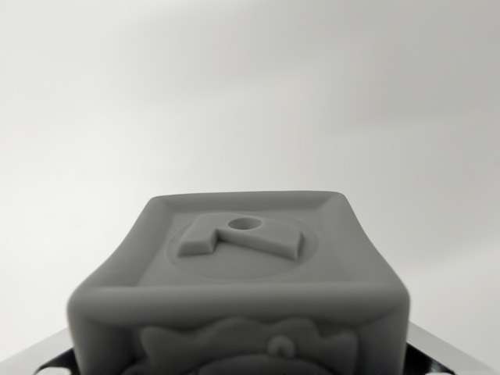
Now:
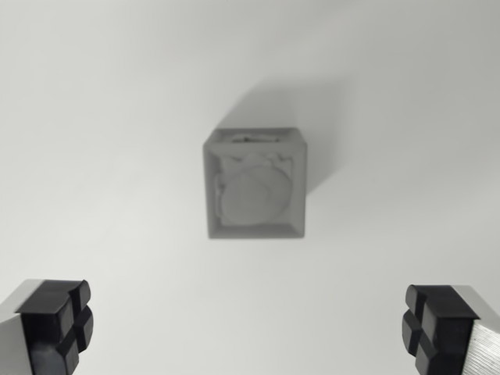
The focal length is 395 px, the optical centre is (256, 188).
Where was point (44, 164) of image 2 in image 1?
[146, 75]
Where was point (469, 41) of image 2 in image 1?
out of view
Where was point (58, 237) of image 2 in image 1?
[140, 161]
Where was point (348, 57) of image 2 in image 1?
out of view
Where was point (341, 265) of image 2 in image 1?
[437, 252]
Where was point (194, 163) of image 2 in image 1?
[313, 108]
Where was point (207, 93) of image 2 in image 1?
[350, 31]
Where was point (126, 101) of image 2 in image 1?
[259, 22]
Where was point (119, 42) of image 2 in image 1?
out of view
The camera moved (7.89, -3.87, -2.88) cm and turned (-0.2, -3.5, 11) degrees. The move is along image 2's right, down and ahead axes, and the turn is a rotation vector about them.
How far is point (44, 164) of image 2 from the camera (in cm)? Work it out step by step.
Match in image 1: (146, 75)
Lens distortion: small
Corrected for the turn = (146, 75) rotated by (0.2, 3.5, -11) degrees = (152, 96)
Disparity in x = 152 - 44 = 108 px
Pixels from centre = 152 - 256 = -104 px
Depth = (focal length * move right - pixels from centre * move ahead) / disparity = (395 * 7.89 - (-104) * (-2.88)) / 108 = (3116.55 - 299.52) / 108 = 2817.03 / 108 = 26.1 cm
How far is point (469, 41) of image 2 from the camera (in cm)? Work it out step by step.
Match in image 1: out of view, so can't triangulate
Depth by eye ≈ 23.7 cm
